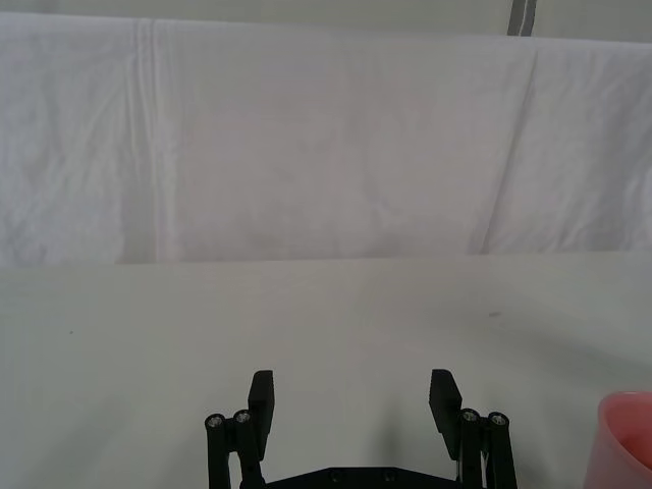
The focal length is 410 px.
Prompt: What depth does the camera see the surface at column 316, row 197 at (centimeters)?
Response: The depth is 58.4 cm.

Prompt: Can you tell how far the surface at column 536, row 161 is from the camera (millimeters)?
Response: Its depth is about 603 mm.

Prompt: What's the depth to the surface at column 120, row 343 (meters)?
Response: The surface at column 120, row 343 sits about 0.400 m away.

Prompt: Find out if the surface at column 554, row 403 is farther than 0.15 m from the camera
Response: Yes

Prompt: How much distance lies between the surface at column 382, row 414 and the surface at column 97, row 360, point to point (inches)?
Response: Straight line: 10.6 in.

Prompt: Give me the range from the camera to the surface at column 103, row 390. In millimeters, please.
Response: I'd estimate 345 mm.

